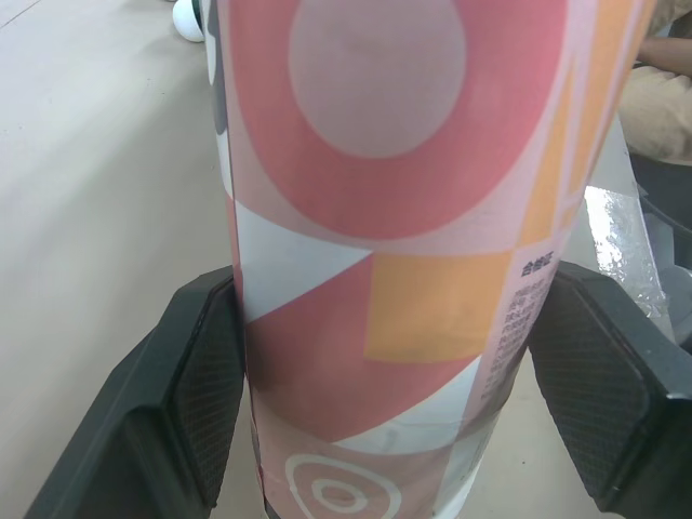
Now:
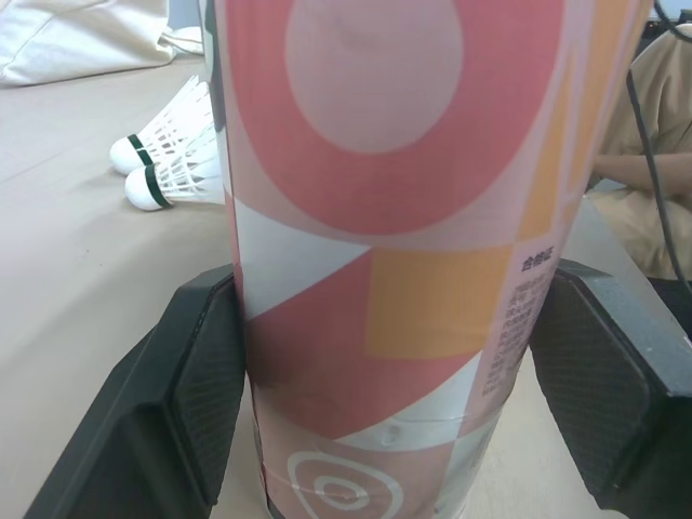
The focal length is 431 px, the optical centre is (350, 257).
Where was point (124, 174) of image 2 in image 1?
[172, 1]
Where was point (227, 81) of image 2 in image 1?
on the gripper
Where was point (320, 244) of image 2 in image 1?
moved
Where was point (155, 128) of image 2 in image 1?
out of view
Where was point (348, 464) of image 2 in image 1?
moved
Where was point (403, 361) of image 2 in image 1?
moved
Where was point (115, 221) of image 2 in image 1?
[171, 48]
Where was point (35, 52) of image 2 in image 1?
out of view
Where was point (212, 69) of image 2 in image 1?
on the gripper
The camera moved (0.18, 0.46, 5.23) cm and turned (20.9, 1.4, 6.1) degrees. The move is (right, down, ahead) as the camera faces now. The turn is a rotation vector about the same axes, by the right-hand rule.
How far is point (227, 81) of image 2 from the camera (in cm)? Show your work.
In image 1: it moves with the camera, so can't triangulate
Estimated depth ≈ 5.8 cm
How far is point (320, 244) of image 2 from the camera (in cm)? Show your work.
In image 1: it moved, so can't triangulate
Estimated depth ≈ 5.8 cm
